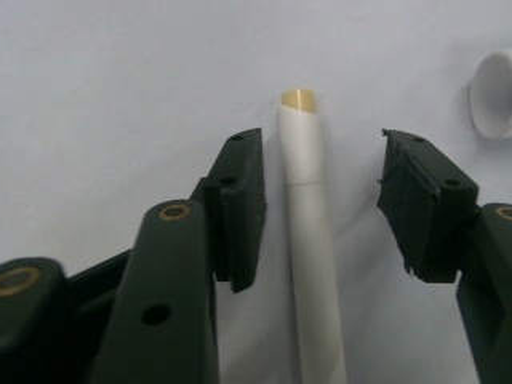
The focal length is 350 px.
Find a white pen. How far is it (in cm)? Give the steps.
Position in the image: (309, 240)
Opposite edges: (291, 239), (332, 235)
Size in the image = sqrt((332 - 291)**2 + (239 - 235)**2) = 41 px
Actual size ~ 1.2 cm
Distance from the camera = focal length * actual size / size in the image = 350 * 1.2 / 41 = 10.2 cm
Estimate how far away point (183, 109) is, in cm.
10.9
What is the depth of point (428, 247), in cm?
7.4
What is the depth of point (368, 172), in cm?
11.0
